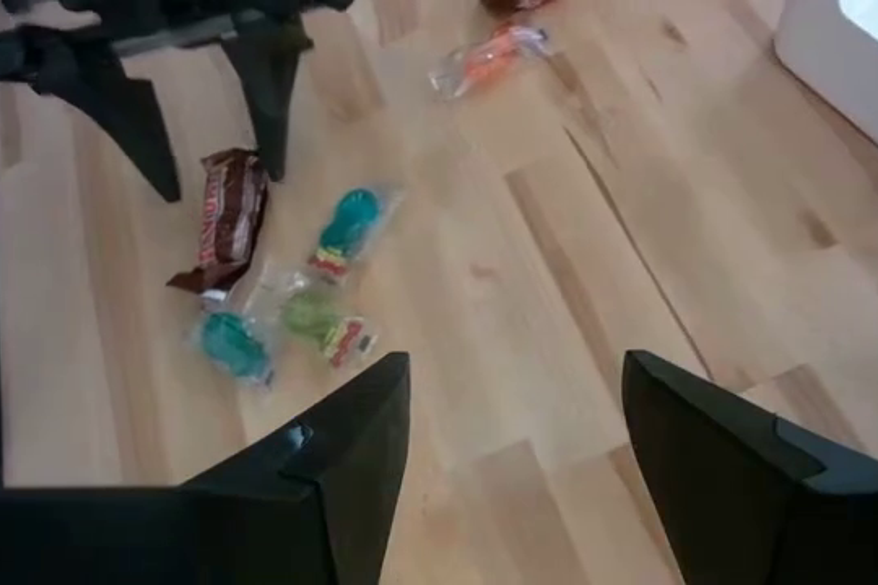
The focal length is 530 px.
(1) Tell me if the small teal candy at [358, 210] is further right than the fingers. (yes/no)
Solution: No.
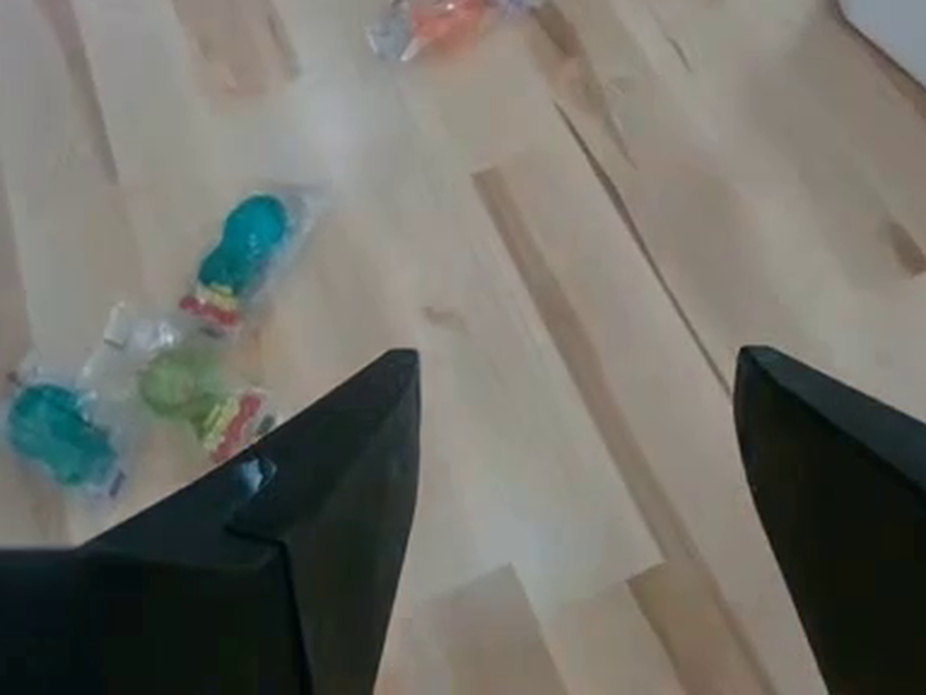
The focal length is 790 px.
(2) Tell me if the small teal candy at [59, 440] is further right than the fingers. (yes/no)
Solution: No.
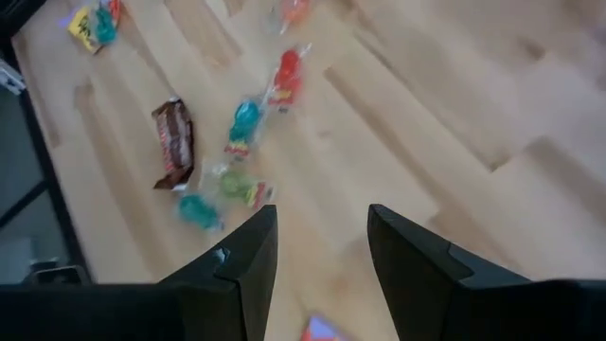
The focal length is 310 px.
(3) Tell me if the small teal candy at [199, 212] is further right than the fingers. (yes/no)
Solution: No.
